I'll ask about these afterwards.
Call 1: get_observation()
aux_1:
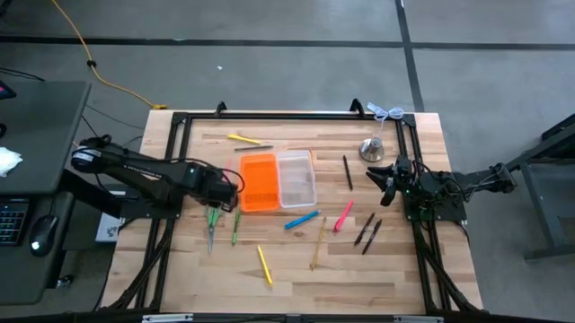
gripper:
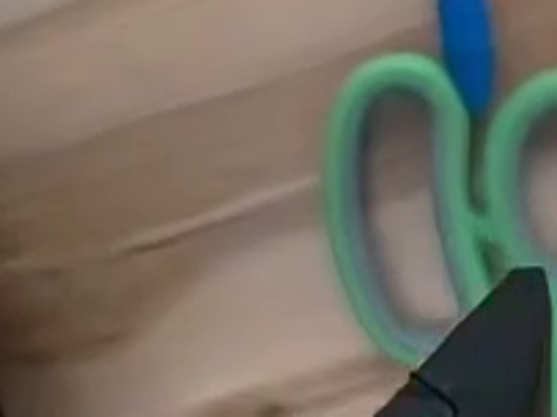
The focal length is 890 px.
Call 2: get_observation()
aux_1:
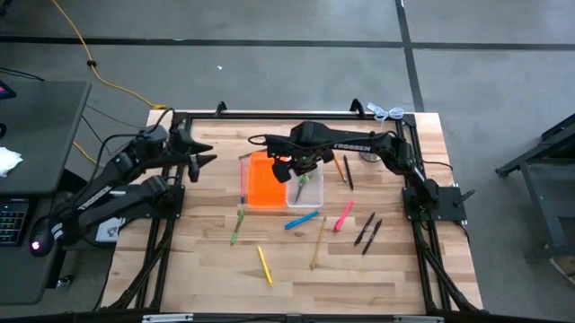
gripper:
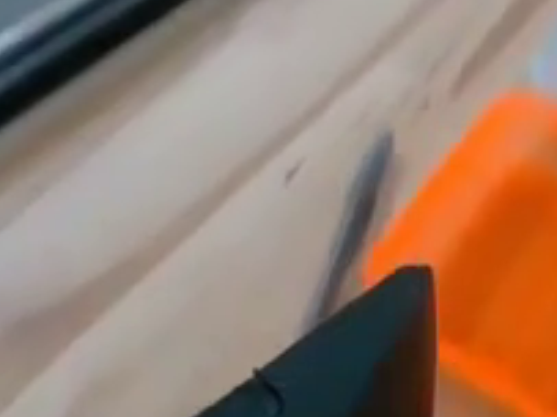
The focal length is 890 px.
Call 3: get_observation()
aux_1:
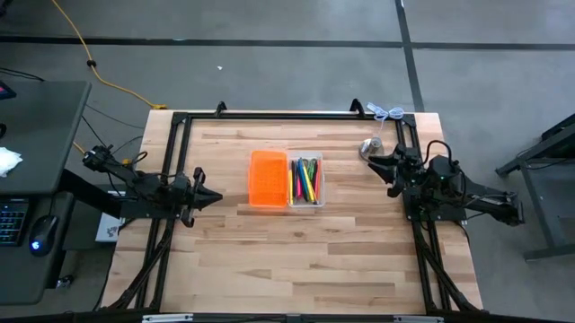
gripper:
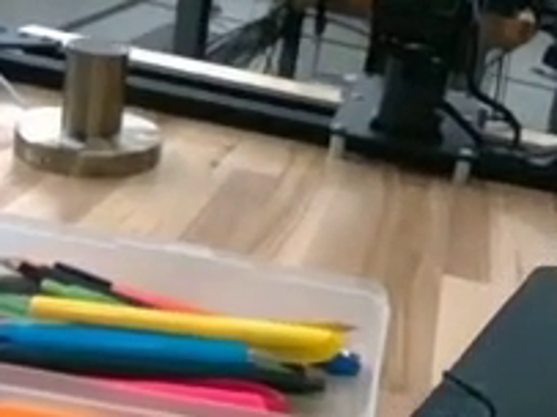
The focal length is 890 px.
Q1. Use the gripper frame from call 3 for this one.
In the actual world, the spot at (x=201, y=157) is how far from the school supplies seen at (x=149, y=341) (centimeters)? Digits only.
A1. 32.5

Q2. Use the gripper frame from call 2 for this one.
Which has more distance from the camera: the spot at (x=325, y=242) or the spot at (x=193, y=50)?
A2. spot at (x=193, y=50)

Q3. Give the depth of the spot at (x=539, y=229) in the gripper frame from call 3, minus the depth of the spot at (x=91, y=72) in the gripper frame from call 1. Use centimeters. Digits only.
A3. 47.8

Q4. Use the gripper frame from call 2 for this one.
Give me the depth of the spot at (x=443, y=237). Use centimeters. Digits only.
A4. 35.5

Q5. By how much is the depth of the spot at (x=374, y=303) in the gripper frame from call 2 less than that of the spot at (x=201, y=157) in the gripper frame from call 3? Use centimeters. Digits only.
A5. 64.3

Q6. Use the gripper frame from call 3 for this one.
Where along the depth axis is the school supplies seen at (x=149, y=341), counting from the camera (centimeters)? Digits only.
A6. 42.8

